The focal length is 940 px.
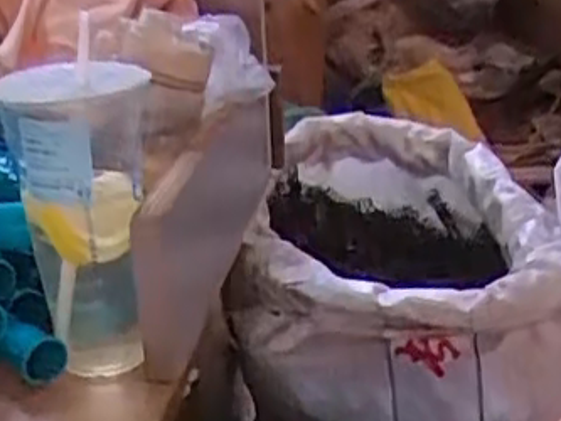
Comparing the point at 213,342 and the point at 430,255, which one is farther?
the point at 430,255

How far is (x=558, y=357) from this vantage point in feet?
2.530

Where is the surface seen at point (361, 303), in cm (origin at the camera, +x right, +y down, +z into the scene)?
(6.3, 7.3, 73.8)

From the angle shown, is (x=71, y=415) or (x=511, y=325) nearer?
(x=71, y=415)

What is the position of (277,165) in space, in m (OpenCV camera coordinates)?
(-0.004, -0.052, 1.108)

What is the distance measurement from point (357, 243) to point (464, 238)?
0.128 metres

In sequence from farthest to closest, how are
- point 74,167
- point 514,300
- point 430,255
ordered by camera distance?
point 430,255 > point 514,300 > point 74,167

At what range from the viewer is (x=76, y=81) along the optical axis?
0.558m

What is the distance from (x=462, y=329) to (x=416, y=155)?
0.457 m

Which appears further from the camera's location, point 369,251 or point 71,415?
point 369,251

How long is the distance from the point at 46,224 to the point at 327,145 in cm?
75.4

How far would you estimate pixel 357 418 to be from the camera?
2.524ft

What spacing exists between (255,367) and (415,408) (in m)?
0.143

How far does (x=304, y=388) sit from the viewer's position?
2.576 feet

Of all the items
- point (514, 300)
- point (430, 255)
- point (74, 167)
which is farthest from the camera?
point (430, 255)

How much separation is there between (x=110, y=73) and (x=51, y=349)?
0.172 meters

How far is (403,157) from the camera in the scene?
115.4cm

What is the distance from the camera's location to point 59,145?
1.719 ft

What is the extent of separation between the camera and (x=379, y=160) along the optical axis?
3.810 feet

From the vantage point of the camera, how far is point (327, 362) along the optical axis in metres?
0.778

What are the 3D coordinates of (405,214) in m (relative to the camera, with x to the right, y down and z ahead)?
(0.162, 0.006, 1.227)

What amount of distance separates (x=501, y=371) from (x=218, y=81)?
327mm

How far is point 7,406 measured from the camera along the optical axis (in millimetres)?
556
